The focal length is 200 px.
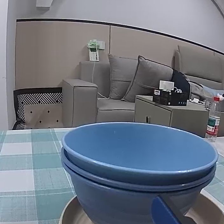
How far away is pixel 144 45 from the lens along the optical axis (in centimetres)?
232.3

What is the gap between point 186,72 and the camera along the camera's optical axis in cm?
241.2

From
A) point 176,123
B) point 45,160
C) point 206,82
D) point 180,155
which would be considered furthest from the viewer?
point 206,82

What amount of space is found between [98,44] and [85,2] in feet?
1.83

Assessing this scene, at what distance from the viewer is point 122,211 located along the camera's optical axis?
141 mm

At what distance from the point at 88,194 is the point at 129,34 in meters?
2.33

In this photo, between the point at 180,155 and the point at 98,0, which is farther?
the point at 98,0

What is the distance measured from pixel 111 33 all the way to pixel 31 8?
950 mm

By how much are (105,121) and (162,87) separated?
0.52 m

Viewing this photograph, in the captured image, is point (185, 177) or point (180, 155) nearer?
point (185, 177)

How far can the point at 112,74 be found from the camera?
1.97 metres

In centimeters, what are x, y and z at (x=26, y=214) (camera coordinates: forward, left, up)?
(21.7, 11.2, -13.8)

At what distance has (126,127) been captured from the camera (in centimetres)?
27.9

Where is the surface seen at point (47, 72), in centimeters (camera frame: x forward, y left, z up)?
(201.7, 68.2, 43.8)

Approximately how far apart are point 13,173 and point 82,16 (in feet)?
6.96

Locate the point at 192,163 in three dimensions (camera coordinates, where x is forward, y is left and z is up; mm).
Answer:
(216, -99, -58)

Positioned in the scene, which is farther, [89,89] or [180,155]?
[89,89]

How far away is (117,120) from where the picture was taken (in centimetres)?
151.9

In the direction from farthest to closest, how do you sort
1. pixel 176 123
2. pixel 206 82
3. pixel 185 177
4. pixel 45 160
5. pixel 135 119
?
pixel 206 82, pixel 135 119, pixel 176 123, pixel 45 160, pixel 185 177

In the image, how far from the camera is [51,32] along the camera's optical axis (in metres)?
1.94

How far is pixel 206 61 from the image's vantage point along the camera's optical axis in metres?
2.58

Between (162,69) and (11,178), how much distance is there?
174.6 cm

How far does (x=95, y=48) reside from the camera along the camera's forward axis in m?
2.06
